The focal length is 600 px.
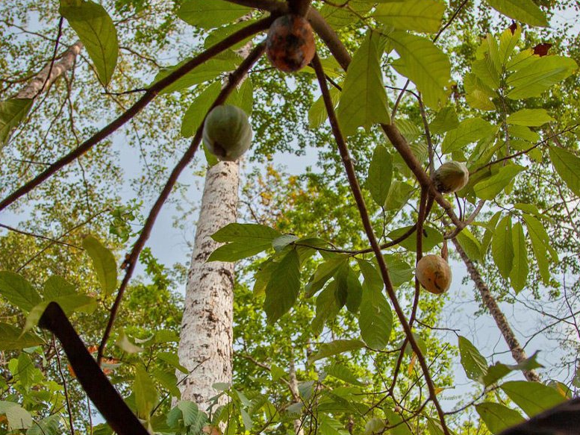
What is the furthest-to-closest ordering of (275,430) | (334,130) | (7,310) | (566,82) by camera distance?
(566,82)
(7,310)
(275,430)
(334,130)

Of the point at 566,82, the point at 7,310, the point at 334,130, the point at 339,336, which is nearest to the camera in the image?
the point at 334,130

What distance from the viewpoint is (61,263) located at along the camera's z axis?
24.8ft

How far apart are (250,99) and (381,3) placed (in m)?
0.52

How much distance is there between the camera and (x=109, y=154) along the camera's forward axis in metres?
9.16

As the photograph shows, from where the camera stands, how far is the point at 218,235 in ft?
4.89

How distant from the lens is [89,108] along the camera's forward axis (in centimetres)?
884

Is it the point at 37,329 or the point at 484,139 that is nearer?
the point at 37,329

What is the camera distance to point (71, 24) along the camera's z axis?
1.05m

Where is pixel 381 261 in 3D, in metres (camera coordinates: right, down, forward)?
(0.19, 0.10, 1.29)

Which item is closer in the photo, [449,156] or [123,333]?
[123,333]

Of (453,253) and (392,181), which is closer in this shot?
(392,181)

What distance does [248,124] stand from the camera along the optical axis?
1242 millimetres

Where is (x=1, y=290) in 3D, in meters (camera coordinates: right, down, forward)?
(-0.57, 0.14, 1.15)

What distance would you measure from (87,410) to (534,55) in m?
1.96

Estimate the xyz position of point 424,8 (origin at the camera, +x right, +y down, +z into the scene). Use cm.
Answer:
(24, -37, 115)

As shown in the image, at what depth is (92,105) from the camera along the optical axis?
29.5ft

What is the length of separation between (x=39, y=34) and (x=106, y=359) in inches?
42.6

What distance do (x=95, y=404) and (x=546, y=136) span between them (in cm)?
134

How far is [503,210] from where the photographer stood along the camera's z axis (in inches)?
70.3

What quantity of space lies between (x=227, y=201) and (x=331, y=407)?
8.50ft

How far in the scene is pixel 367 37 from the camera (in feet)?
3.79

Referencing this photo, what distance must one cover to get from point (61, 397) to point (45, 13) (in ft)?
24.5
